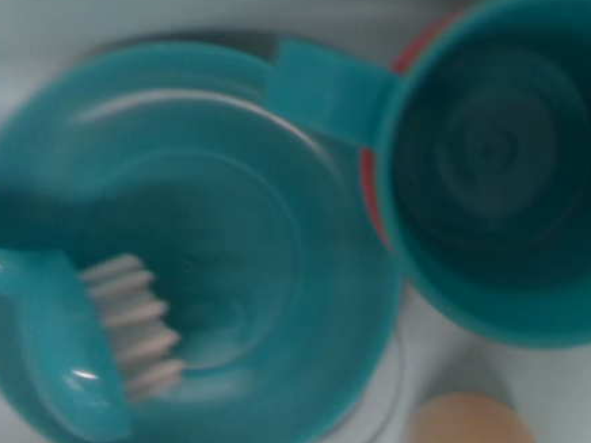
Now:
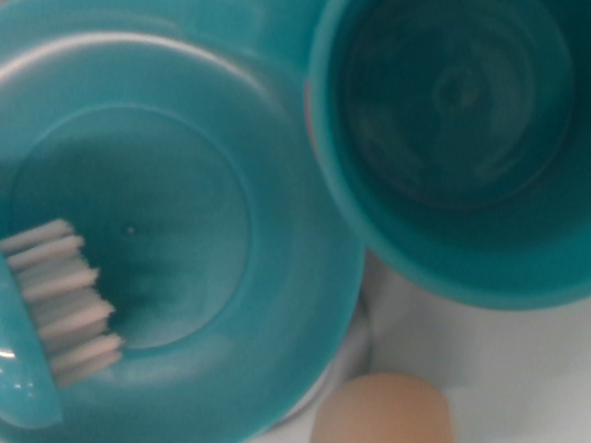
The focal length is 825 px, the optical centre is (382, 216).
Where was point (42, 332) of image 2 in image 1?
[118, 357]
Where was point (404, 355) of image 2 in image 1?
[431, 381]
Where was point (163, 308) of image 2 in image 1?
[215, 333]
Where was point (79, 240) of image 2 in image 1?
[150, 275]
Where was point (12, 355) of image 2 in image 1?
[94, 377]
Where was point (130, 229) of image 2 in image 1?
[188, 261]
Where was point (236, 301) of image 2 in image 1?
[282, 328]
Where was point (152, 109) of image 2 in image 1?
[212, 154]
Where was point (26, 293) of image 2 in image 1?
[104, 322]
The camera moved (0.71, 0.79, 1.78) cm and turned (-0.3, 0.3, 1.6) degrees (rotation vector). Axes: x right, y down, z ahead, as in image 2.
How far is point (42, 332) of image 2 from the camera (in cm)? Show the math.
Match in image 1: (118, 357)
Lens distortion: small
Without the rotation = (118, 357) rotated by (0.3, -0.3, -1.6) degrees = (117, 360)
Parallax in x = 117 - 42 = 75 px
Pixels from centre = 117 - 382 = -265 px
Depth = (focal length · move right - pixels from centre · move ahead) / parallax = (825 · 0.71 - (-265) · 1.78) / 75 = (585.75 - (-471.7)) / 75 = 1057.45 / 75 = 14.1 cm
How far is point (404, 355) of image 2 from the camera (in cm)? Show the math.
Match in image 1: (431, 381)
Lens distortion: small
Without the rotation = (431, 381) rotated by (0.3, -0.3, -1.6) degrees = (431, 375)
Parallax in x = 431 - 404 = 27 px
Pixels from centre = 431 - 382 = 49 px
Depth = (focal length · move right - pixels from centre · move ahead) / parallax = (825 · 0.71 - 49 · 1.78) / 27 = (585.75 - 87.22) / 27 = 498.53 / 27 = 18.5 cm
